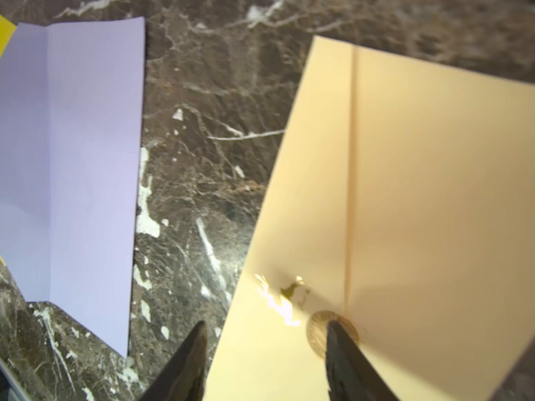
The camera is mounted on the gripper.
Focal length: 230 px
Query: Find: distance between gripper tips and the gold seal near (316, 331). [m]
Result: 0.030 m away.
